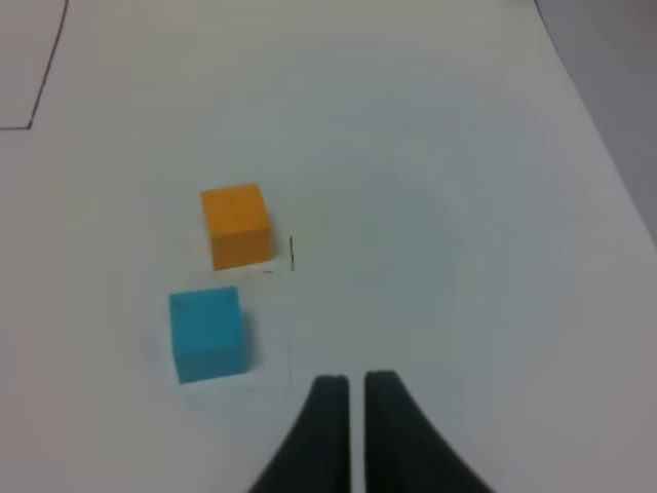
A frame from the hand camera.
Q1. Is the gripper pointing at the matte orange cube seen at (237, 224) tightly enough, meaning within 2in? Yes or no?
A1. No

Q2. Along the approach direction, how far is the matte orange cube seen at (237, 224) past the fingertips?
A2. 28.3cm or so.

